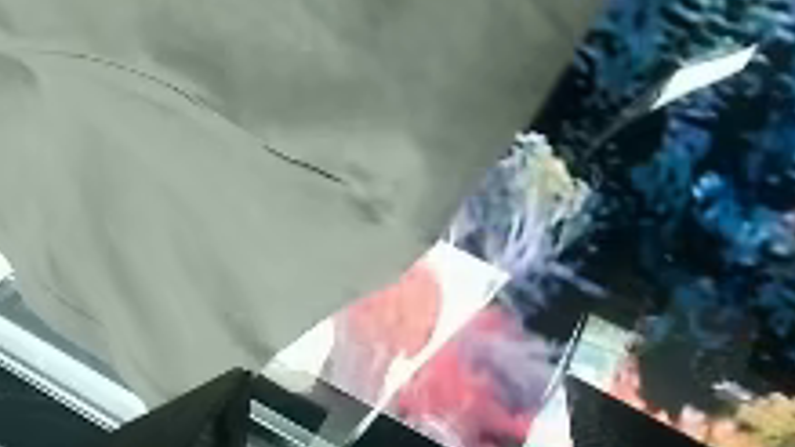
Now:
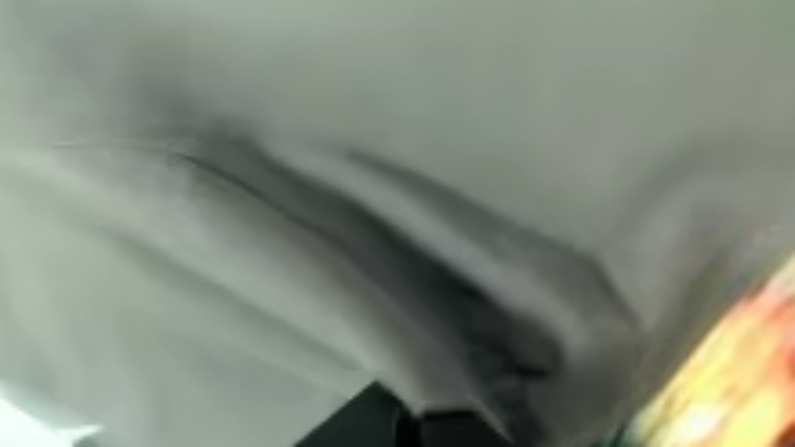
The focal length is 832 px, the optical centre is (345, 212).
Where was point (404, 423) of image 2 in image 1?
on the gripper
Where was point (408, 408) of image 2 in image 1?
on the gripper
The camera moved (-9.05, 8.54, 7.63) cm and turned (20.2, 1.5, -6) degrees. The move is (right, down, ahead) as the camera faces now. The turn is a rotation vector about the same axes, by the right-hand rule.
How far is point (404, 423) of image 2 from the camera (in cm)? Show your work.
Match in image 1: it moves with the camera, so can't triangulate
Depth ≈ 13.6 cm
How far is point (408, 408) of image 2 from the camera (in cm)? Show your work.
Match in image 1: it moves with the camera, so can't triangulate
Depth ≈ 13.7 cm
